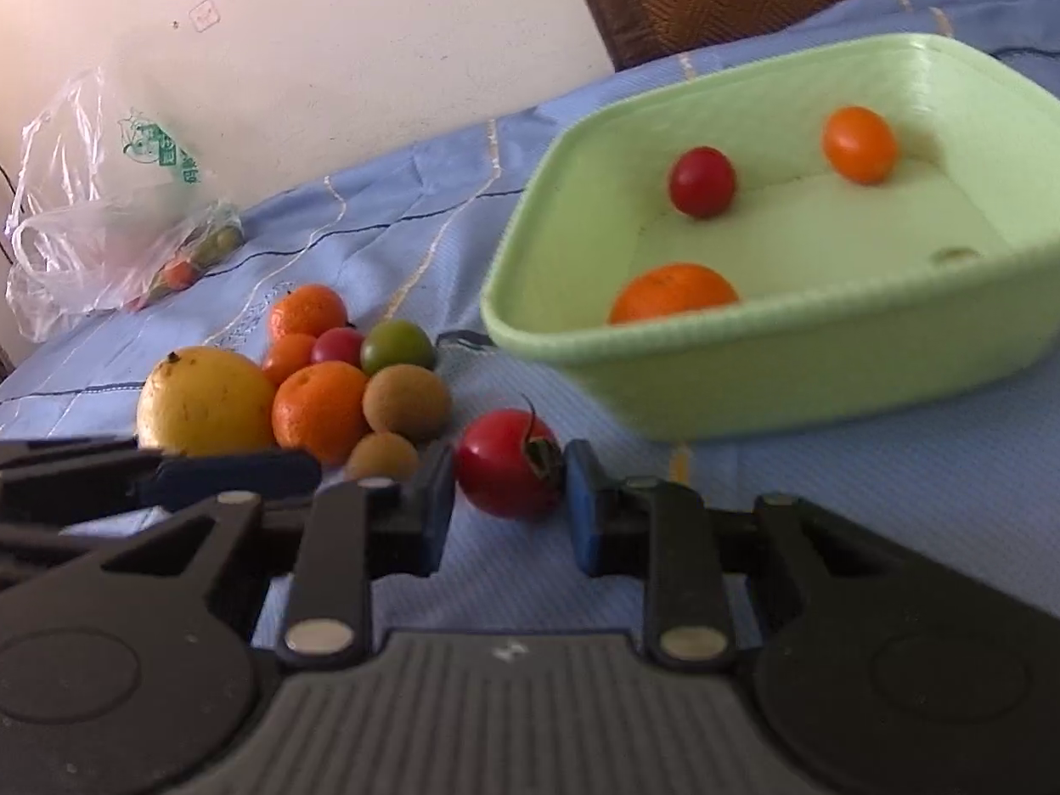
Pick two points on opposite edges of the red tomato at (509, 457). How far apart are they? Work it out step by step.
True size ≈ 2.6 cm
Edges: (509, 408), (509, 519)
Apparent size = 519 − 408 = 111 px
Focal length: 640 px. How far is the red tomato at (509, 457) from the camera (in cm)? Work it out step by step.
Depth = focal length × true size / apparent size = 640 × 2.6 / 111 = 15.0 cm
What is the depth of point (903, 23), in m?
0.28
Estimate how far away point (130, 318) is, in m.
0.55
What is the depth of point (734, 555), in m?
0.09
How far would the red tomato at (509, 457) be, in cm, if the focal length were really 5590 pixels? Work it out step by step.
Depth = focal length × true size / apparent size = 5590 × 2.6 / 111 = 130.9 cm
